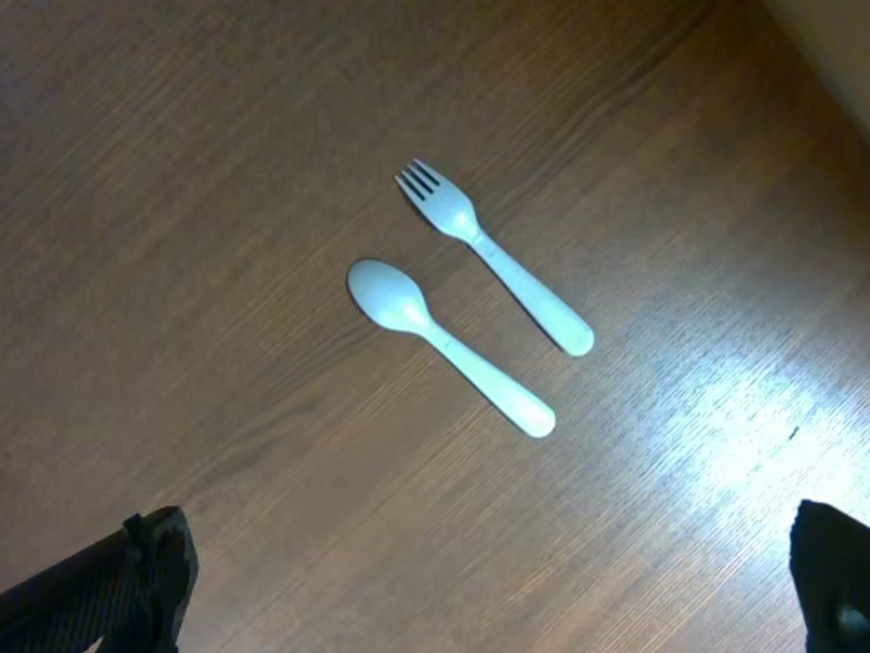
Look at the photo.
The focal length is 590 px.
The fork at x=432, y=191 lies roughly 28.3 cm from the fingertips.
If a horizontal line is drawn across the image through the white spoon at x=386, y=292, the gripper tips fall below it.
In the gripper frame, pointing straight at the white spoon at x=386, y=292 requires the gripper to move down.
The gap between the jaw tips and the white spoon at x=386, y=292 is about 26.9 cm.
